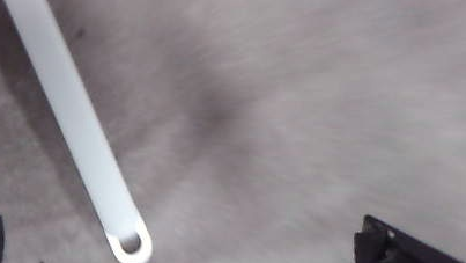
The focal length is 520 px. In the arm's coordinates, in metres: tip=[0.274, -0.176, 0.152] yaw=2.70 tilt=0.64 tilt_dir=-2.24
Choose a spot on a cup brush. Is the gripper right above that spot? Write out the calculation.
Cup brush: pixel (66, 99)
Spot straight below the gripper: (141, 254)
Gap right in the image ~ -0.040 m
Gap up in the image ~ 0.074 m
Image right, in the arm's axes = (cos(yaw), sin(yaw)) = (cos(2.70), sin(2.70)) = (-0.904, 0.427)
Image up, in the arm's axes = (-sin(yaw), cos(yaw)) = (-0.427, -0.904)
Move = gap right * image right + gap up * image up = -0.040 * (-0.904, 0.427) + 0.074 * (-0.427, -0.904) = (0.005, -0.084) m
New position = tip + move = (0.274, -0.176) + (0.005, -0.084) = (0.279, -0.260) m
Distance to move = sqrt(0.005**2 + (-0.084)**2) = 0.084 m
Lined up (within 0.02 m)? 0.084 >= 0.02, so no
